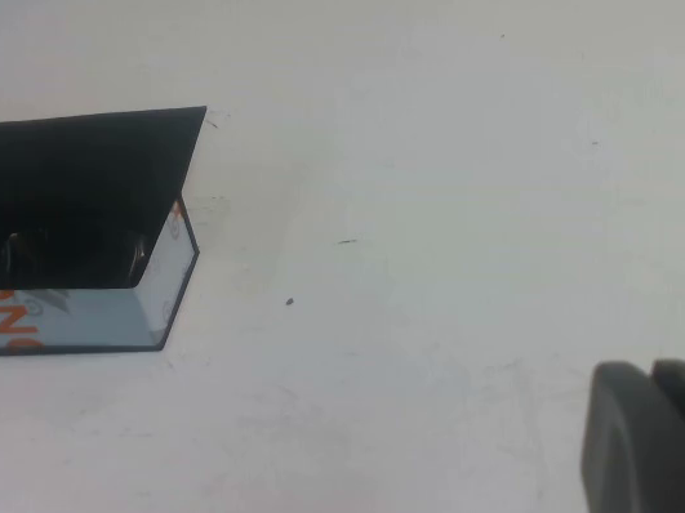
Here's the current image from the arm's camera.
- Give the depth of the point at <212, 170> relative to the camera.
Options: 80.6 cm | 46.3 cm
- 46.3 cm
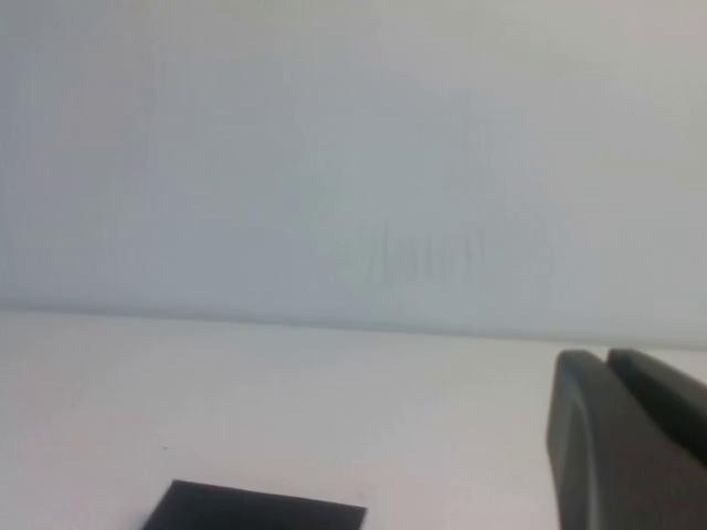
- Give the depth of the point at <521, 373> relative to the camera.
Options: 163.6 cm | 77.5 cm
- 77.5 cm
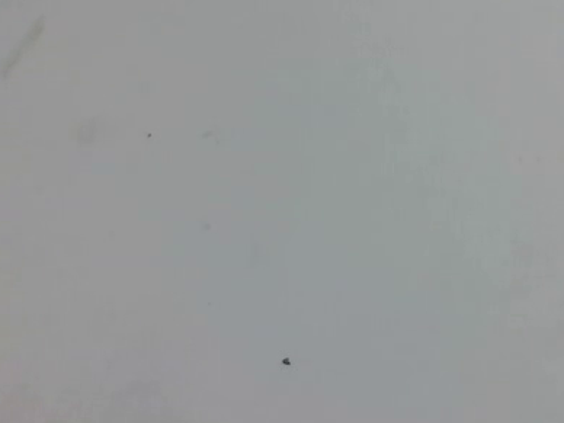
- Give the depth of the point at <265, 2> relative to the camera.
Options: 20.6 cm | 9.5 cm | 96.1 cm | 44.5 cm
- 44.5 cm
